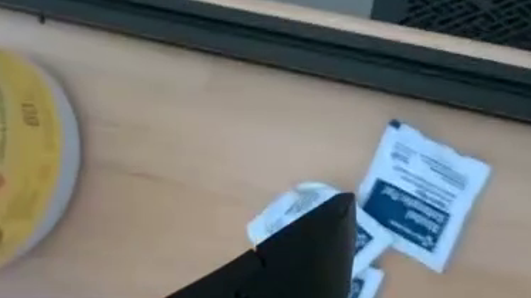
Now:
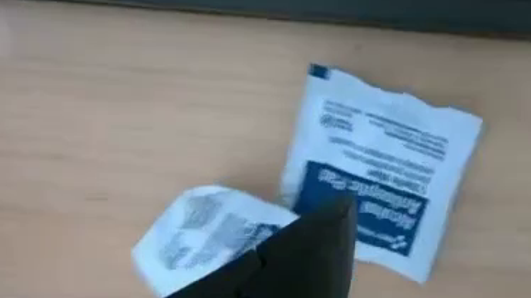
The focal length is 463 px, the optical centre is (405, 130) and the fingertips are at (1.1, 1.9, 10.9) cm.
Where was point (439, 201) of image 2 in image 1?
[456, 216]
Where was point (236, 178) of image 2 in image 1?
[330, 182]
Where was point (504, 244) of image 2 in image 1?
[500, 253]
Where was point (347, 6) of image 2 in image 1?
[422, 86]
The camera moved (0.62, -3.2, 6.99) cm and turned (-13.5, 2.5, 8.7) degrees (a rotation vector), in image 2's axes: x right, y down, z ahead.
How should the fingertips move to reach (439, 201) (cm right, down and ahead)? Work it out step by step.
In image 1: (456, 216)
Lens distortion: small
Without the rotation = (456, 216) rotated by (13.5, -2.5, -8.7) degrees = (439, 99)
Shift in y = 99 − 201 = -102 px
Pixels from centre = 99 − 130 = -31 px
Depth = (focal length × move down − pixels from centre × move ahead) / shift = (463 × (-3.2) − (-31) × 6.99) / (-102) = (-1481.6 − (-216.69)) / (-102) = -1264.91 / (-102) = 12.4 cm
Right of the camera = (x − centre x) × depth / focal length = (439 − 405) × 12.4 / 463 = 0.9 cm
Down from the camera = (y − centre y) × depth / focal length = (201 − 130) × 12.4 / 463 = 1.9 cm
From the fingertips = (right, down, depth) − fingertips = (0.9, 1.9, 12.4) − (1.1, 1.9, 10.9) = (-0.2, 0.0, 1.5) cm
Between the fingers? maybe
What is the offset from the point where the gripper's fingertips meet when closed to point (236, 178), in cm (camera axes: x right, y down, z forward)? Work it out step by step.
In image 1: (330, 182)
Lens distortion: small
Without the rotation = (330, 182) rotated by (13.5, -2.5, -8.7) degrees = (310, 85)
Shift in y = 85 − 178 = -93 px
Pixels from centre = 85 − 130 = -45 px
Depth = (focal length × move down − pixels from centre × move ahead) / shift = (463 × (-3.2) − (-45) × 6.99) / (-93) = (-1481.6 − (-314.55)) / (-93) = -1167.05 / (-93) = 12.5 cm
Right of the camera = (x − centre x) × depth / focal length = (236 − 405) × 12.5 / 463 = -4.6 cm
Down from the camera = (y − centre y) × depth / focal length = (178 − 130) × 12.5 / 463 = 1.3 cm
From the fingertips = (right, down, depth) − fingertips = (-4.6, 1.3, 12.5) − (1.1, 1.9, 10.9) = (-5.7, -0.6, 1.6) cm
Between the fingers? no
